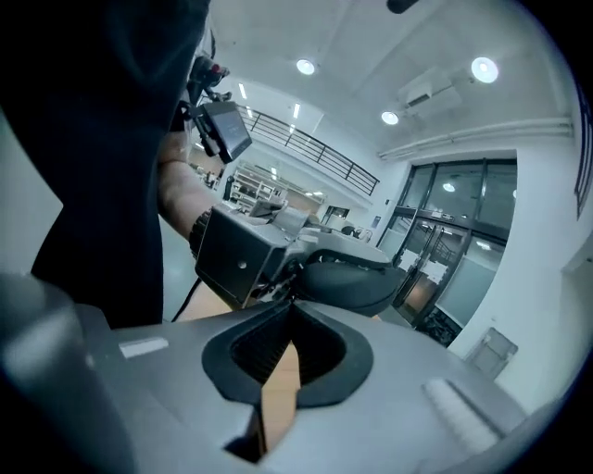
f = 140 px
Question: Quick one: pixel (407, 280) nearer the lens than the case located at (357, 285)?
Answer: no

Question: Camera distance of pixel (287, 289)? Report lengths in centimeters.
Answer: 13 centimeters

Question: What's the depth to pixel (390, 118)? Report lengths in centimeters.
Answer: 273 centimeters

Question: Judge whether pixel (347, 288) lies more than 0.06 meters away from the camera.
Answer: yes

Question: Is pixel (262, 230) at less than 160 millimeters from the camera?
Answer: yes

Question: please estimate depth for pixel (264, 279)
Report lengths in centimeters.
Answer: 10 centimeters

